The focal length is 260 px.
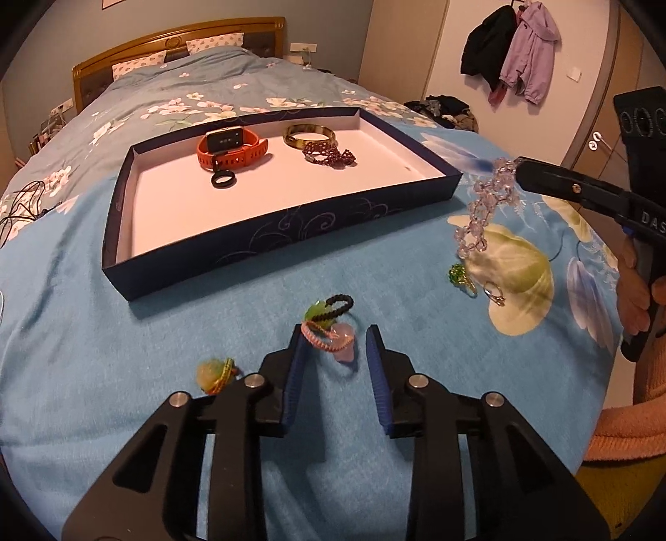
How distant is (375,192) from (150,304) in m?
0.17

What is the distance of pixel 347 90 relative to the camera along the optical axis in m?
0.89

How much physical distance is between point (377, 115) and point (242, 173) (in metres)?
0.64

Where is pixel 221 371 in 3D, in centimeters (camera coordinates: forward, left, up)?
(10.2, 5.2, -4.7)

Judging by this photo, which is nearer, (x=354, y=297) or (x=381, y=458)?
(x=381, y=458)

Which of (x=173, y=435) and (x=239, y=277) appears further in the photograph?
(x=239, y=277)

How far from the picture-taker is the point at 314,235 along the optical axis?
17.4 cm

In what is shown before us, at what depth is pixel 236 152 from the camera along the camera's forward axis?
0.21m

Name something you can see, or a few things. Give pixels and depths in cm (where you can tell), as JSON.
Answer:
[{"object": "blue floral bedspread", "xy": [125, 341], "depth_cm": 10.5}, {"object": "dark beaded bracelet", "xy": [329, 156]}, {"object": "pale stone", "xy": [345, 350], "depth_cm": 12.8}, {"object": "black cord", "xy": [338, 311]}, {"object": "black ring", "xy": [223, 179]}, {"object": "mottled bangle", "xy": [310, 135]}]

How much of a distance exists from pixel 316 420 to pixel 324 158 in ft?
0.76

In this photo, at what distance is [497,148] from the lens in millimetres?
434

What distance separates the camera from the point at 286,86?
2.753ft

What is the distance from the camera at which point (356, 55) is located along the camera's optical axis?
1914 millimetres

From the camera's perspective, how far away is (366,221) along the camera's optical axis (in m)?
0.19

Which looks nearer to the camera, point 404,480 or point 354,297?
point 404,480

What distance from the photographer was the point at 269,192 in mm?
201

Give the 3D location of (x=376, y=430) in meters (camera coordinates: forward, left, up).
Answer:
(0.102, -0.019, -0.076)

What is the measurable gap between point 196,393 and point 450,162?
371mm
